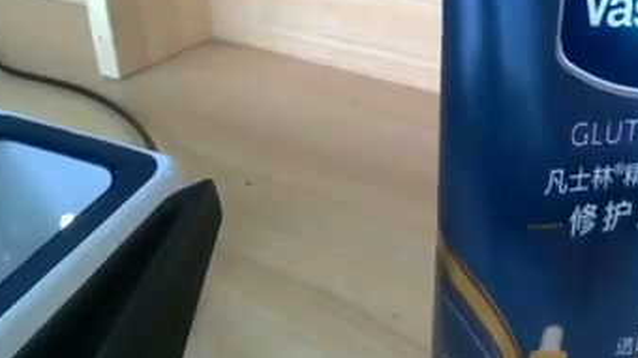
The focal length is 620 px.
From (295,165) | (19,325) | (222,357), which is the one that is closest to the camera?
(19,325)

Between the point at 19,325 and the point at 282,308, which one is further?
the point at 282,308

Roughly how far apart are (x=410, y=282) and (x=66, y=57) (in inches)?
13.38

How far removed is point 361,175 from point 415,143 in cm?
5.0

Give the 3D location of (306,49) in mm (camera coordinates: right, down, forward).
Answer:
(-7, -102, 500)

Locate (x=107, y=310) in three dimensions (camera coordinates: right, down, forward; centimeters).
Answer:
(-3.0, 1.9, 9.3)

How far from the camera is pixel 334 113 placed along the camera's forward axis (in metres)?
0.42

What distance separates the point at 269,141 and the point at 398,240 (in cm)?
12.3

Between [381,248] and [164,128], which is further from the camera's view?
[164,128]

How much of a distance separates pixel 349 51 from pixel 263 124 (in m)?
0.11

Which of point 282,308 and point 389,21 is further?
point 389,21

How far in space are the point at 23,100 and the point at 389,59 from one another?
0.811ft

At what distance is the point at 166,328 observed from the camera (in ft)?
0.32

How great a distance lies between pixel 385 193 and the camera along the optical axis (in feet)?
1.13

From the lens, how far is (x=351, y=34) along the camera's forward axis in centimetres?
47.4

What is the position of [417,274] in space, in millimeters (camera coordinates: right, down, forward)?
(47, 46, 287)

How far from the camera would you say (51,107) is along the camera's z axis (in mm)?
427

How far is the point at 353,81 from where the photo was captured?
46.5 centimetres

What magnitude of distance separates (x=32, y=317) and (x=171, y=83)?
0.958 feet

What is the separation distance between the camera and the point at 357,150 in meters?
0.38

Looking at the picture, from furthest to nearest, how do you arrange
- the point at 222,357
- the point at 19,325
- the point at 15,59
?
the point at 15,59
the point at 222,357
the point at 19,325

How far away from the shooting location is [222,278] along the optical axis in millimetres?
288

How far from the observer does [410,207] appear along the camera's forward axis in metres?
0.33
